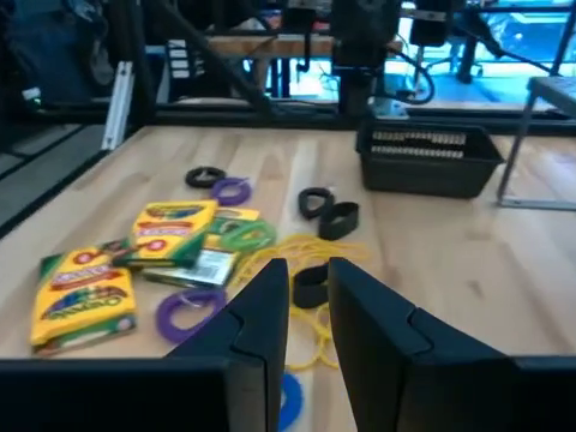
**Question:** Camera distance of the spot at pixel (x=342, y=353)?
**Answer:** 3.6 in

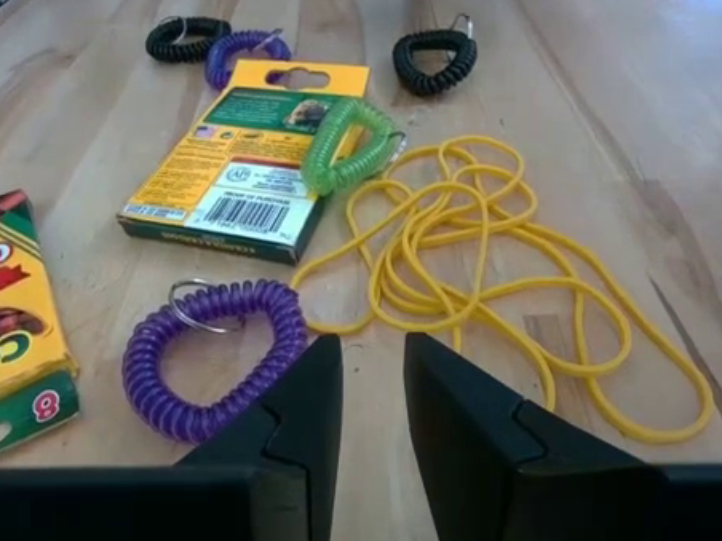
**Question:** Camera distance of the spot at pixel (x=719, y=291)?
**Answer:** 6.6 in

